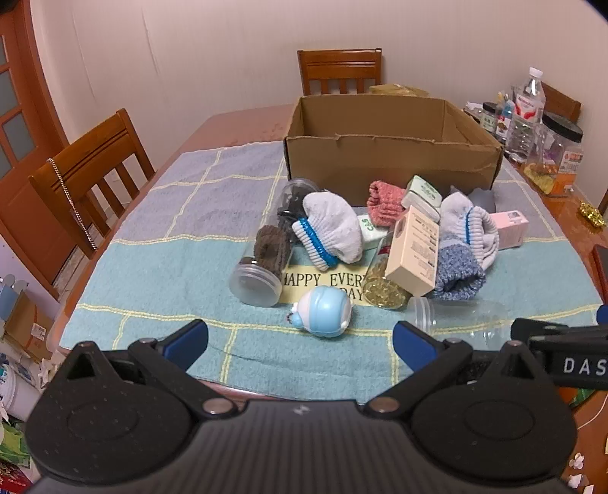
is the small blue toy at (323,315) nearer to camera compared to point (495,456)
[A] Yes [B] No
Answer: [B]
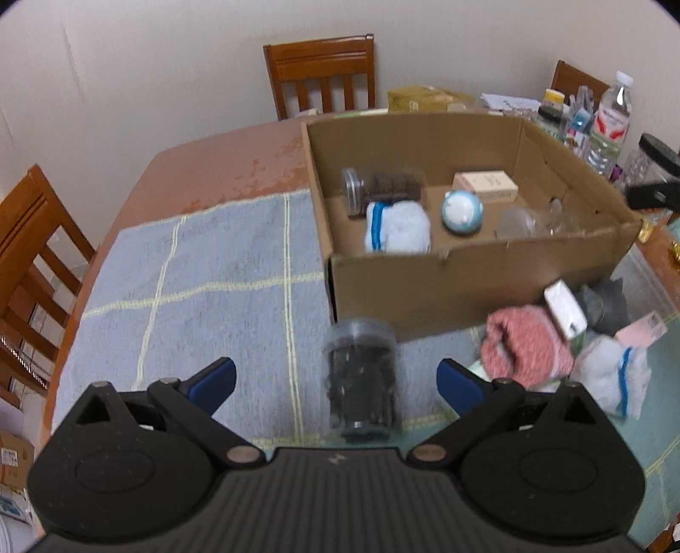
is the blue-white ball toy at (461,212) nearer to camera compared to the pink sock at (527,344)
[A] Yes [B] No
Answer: [B]
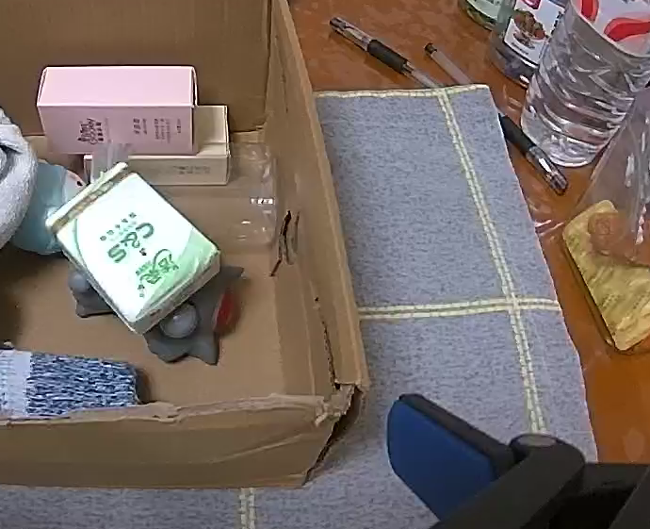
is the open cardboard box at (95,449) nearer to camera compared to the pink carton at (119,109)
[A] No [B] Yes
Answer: [B]
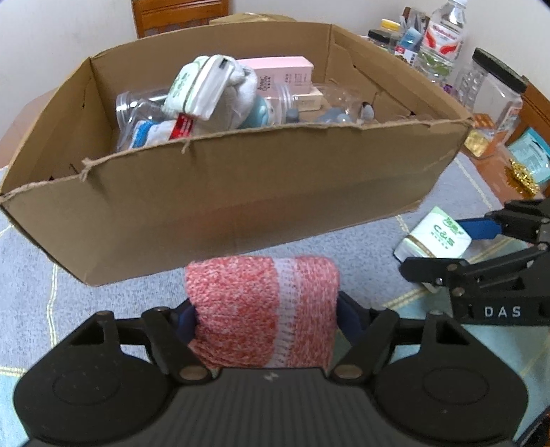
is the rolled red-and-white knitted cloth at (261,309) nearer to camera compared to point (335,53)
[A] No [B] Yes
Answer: [B]
